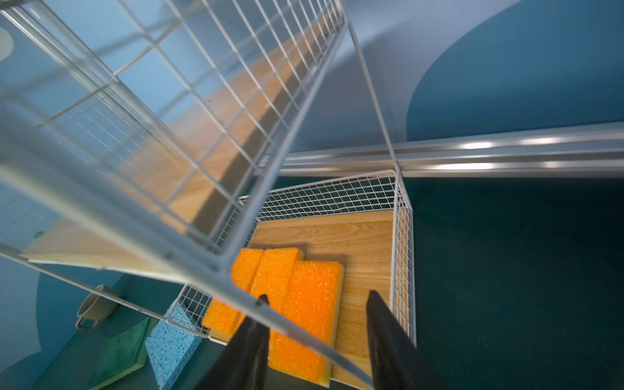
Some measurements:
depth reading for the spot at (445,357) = 203 millimeters.
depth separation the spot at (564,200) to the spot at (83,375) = 215 millimeters.
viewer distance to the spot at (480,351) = 194 millimeters.
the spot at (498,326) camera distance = 199 millimeters.
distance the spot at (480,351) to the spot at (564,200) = 175 millimeters.
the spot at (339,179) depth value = 311 millimeters.
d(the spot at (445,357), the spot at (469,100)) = 253 millimeters.
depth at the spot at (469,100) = 255 millimeters.
